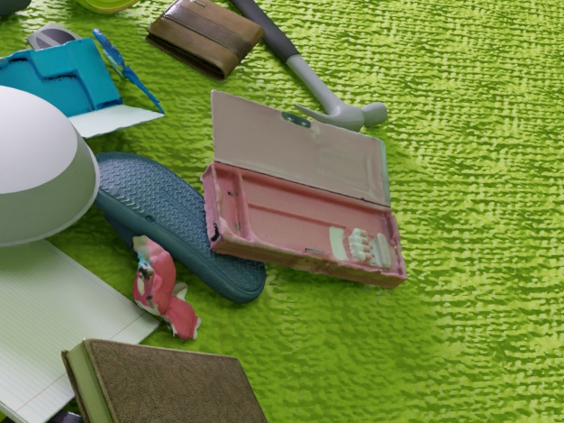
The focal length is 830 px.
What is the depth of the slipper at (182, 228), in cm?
80.4
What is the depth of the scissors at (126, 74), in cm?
92.7
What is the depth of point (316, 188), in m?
0.828
